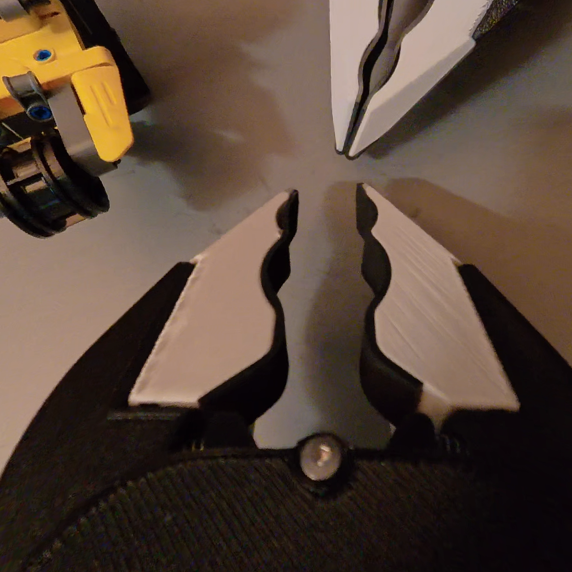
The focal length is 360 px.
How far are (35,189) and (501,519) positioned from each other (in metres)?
0.13

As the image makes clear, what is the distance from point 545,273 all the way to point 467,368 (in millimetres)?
118

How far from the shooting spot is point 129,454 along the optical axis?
0.06 metres

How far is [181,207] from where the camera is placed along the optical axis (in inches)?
7.21

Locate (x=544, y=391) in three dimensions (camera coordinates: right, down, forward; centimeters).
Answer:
(4.7, 1.8, 6.4)

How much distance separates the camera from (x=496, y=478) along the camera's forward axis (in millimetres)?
52

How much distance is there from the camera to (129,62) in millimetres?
183

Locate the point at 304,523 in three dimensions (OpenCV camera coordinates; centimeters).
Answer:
(0.3, 2.9, 5.1)

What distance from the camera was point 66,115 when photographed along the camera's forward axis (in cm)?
11.6

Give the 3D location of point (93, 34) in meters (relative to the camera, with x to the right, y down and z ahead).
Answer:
(-0.086, -0.116, 0.157)

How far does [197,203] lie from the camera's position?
182mm

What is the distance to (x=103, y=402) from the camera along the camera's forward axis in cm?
7.1

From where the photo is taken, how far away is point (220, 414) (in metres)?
0.07

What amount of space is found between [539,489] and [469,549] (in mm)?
16

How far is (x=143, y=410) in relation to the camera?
7.0cm

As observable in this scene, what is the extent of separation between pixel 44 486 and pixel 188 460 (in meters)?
0.02

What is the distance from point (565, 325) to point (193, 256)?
168 millimetres
